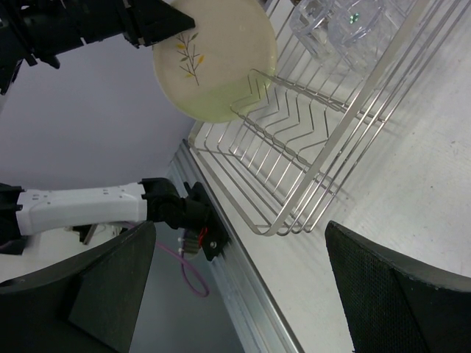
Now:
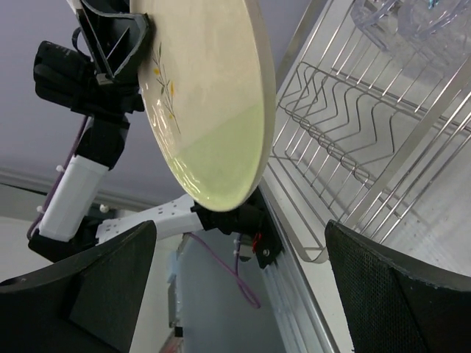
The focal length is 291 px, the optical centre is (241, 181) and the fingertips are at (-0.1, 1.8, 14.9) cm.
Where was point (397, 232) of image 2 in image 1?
[330, 209]
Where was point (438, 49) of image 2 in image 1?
[358, 56]
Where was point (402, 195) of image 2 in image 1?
[334, 177]
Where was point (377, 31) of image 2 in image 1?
[310, 40]
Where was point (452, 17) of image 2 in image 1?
[367, 30]
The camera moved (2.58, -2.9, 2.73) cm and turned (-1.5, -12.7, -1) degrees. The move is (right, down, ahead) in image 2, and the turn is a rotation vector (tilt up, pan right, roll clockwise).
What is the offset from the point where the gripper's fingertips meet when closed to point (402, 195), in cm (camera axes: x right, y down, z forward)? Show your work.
Same point in image 1: (334, 177)
Lens distortion: small
Without the rotation = (334, 177) rotated by (1.5, 12.7, 1) degrees = (412, 171)
Disparity in y = 171 - 195 = -24 px
Pixels from centre = 171 - 181 = -10 px
Depth = (focal length * move down - pixels from centre * move ahead) / disparity = (291 * (-2.9) - (-10) * 2.73) / (-24) = (-843.9 - (-27.3)) / (-24) = -816.6 / (-24) = 34.0 cm
Right of the camera ~ 19.1 cm
Down from the camera ~ 1.8 cm
From the fingertips = (right, down, depth) - fingertips = (19.1, 1.8, 34.0) - (-0.1, 1.8, 14.9) = (19.2, 0.0, 19.1) cm
Would the fingertips close on that exact spot? no
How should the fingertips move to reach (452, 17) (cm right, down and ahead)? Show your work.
Same point in image 1: (367, 30)
Lens distortion: small, but the point shifts too little to triangulate reliably
Estimated depth ~ 23.2 cm
Right of the camera ~ 17.1 cm
Down from the camera ~ -13.3 cm
From the fingertips = (right, down, depth) - fingertips = (17.1, -13.3, 23.2) - (-0.1, 1.8, 14.9) = (17.2, -15.1, 8.3) cm
Would the fingertips close on that exact spot? no
